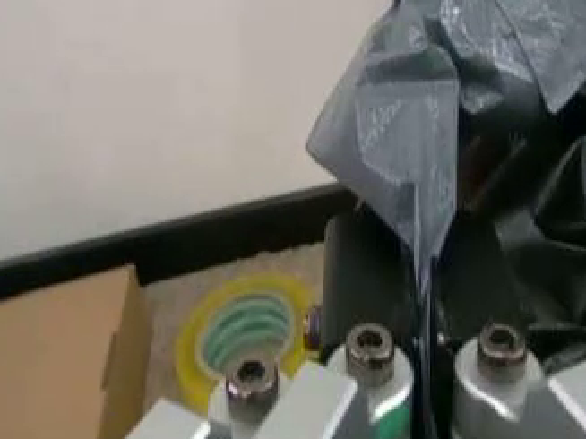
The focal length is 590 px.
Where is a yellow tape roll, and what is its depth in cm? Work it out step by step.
Position in the image: (253, 310)
Endpoints: (176, 365), (308, 305)
Span in the image = √((308 − 176)² + (365 − 305)²) = 145 px
Actual span ≈ 11.7 cm
Distance = focal length × actual span / span in the image = 590 × 11.7 / 145 = 47.6 cm
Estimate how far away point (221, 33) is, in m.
0.530
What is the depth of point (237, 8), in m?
0.522
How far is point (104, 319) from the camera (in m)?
0.493
